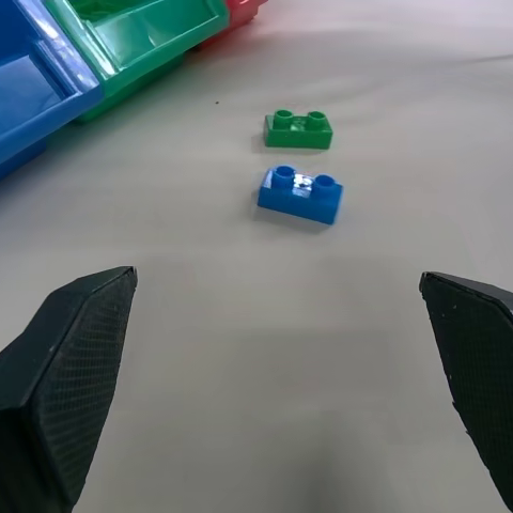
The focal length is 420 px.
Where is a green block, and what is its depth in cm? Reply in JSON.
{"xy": [288, 130], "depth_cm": 20.5}
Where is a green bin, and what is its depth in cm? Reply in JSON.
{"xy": [130, 40], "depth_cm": 19.3}
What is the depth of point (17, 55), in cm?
15.2
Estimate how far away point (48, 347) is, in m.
0.063
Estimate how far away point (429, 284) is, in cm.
9.8
